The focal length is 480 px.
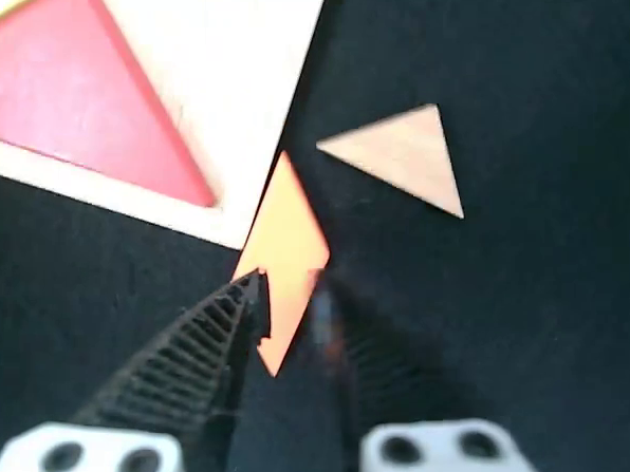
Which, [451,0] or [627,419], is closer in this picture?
[451,0]

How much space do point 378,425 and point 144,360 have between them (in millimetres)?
47

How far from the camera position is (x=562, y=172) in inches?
5.75

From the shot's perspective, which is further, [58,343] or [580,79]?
[58,343]

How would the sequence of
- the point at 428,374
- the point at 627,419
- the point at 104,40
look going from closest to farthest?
the point at 428,374, the point at 104,40, the point at 627,419

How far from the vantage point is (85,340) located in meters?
0.162

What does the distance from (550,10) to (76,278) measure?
162mm

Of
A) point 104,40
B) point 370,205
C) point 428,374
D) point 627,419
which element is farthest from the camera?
point 627,419

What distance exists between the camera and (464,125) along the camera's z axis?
141 mm

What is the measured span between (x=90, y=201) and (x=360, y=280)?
87mm

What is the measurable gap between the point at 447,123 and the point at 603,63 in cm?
4.5

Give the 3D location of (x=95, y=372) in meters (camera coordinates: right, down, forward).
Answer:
(-0.076, 0.047, 0.166)

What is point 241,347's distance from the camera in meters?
0.110

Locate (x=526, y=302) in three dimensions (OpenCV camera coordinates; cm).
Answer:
(6.9, 2.2, 16.0)

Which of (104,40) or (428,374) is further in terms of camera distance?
(104,40)

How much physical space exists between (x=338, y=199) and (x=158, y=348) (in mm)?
72

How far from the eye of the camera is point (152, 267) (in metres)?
0.155

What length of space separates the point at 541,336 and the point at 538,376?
0.016m

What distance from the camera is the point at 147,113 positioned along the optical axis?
13.4 centimetres

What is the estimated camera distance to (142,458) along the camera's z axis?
2.92 inches

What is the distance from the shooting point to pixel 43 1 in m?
0.123

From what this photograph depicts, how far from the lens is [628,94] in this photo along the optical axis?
0.456 feet

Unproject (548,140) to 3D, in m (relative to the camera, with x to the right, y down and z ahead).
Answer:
(0.068, -0.028, 0.143)
